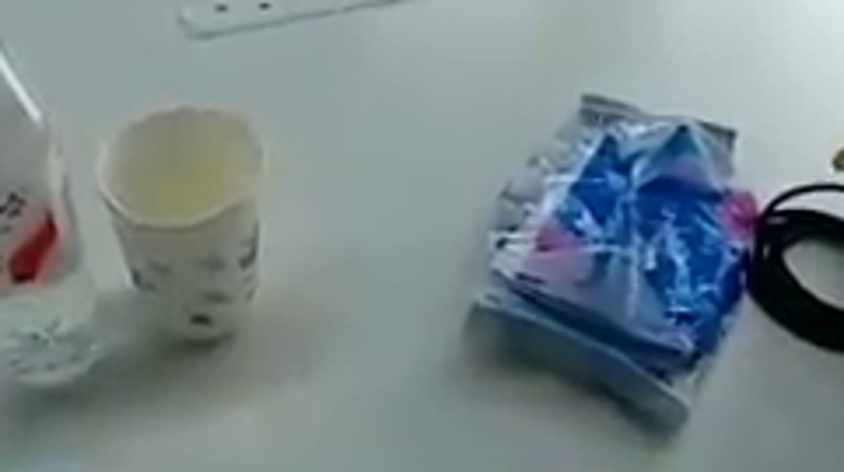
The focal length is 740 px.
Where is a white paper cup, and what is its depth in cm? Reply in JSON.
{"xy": [176, 173], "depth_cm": 30.6}
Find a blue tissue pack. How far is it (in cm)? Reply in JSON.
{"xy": [628, 225], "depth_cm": 31.8}
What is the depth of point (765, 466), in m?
0.249
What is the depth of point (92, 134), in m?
0.427
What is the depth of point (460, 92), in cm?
47.0
